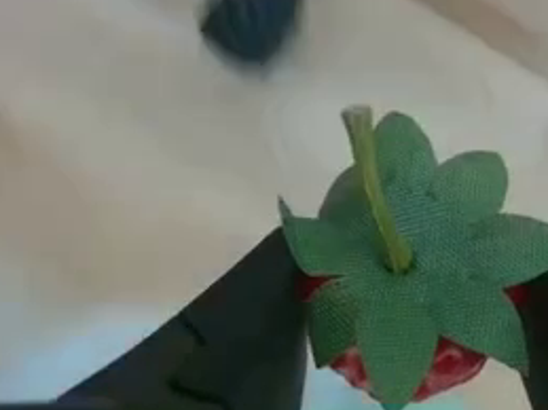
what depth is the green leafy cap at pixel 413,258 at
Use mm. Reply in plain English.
The green leafy cap at pixel 413,258 lies at roughly 102 millimetres from the camera.
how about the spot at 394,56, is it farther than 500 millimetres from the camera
no
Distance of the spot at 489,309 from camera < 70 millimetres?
no
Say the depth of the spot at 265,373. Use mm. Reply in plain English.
The camera sees the spot at 265,373 at a depth of 71 millimetres.
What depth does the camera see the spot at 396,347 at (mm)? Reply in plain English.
The spot at 396,347 has a depth from the camera of 98 millimetres.
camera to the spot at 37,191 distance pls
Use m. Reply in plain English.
The spot at 37,191 sits 0.242 metres from the camera.
